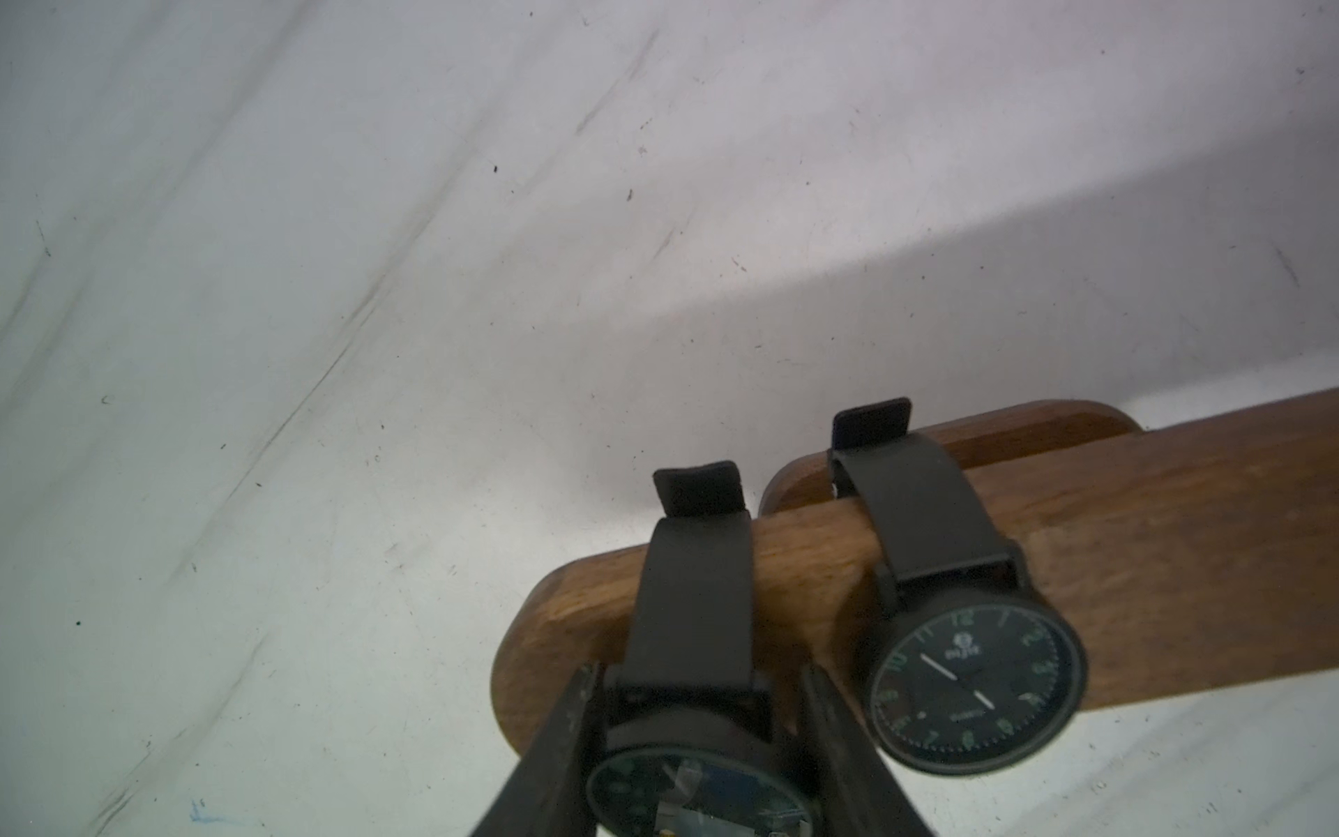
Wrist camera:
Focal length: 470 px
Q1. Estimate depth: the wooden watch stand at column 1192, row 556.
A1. I'd estimate 8.3 centimeters.

